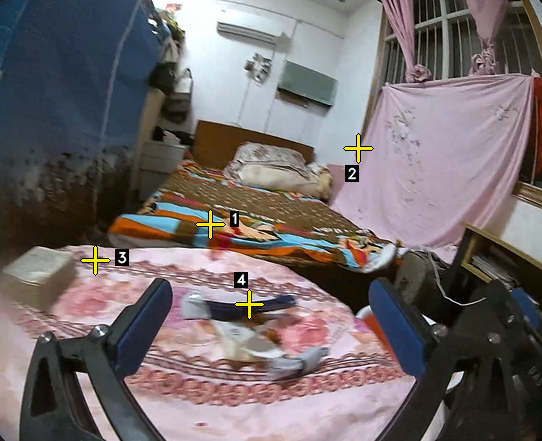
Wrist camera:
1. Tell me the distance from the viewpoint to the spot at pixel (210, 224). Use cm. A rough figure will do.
Maybe 84 cm.
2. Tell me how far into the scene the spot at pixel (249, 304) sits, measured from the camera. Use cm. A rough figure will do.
It's roughly 27 cm from the lens.
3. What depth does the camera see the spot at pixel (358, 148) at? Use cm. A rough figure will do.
It's about 193 cm away.
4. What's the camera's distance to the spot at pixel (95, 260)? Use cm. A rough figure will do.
I'd say 30 cm.
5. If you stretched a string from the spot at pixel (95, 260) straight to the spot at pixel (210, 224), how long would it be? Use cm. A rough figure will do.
It's about 55 cm.
